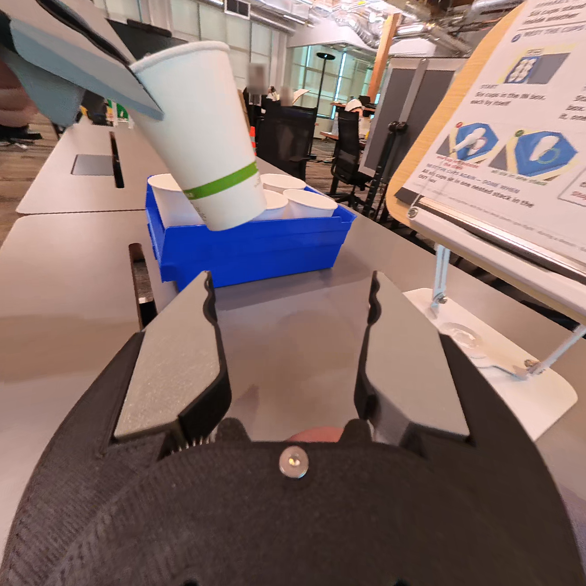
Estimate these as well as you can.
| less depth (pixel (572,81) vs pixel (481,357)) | pixel (572,81) |
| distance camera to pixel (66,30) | 13 cm |
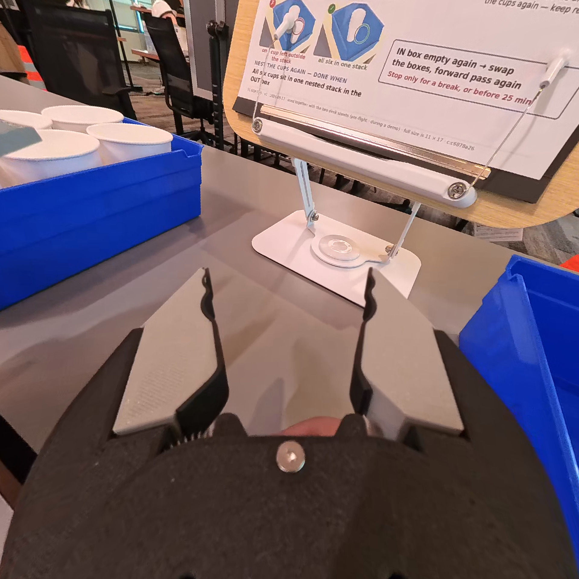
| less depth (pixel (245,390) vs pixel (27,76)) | pixel (245,390) |
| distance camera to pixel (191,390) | 7 cm |
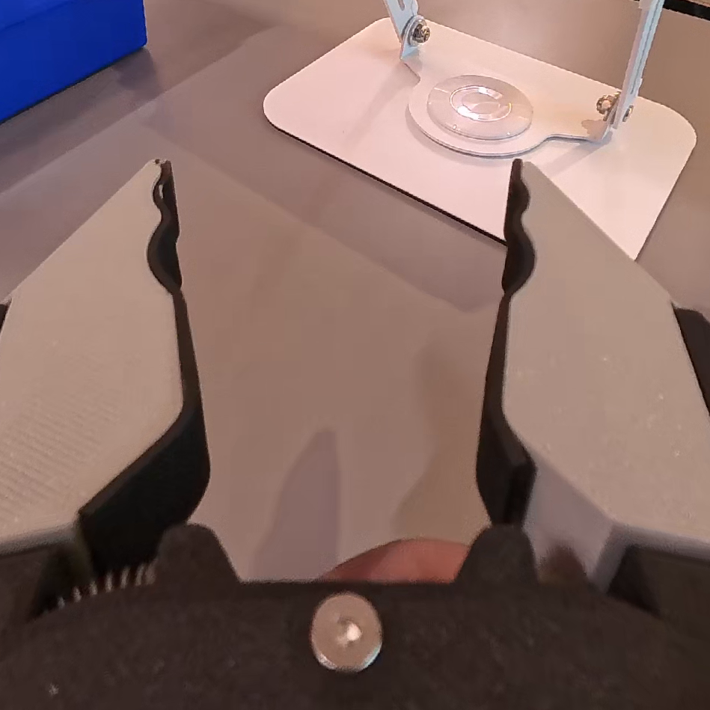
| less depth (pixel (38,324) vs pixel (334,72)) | pixel (38,324) |
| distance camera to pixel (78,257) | 10 cm |
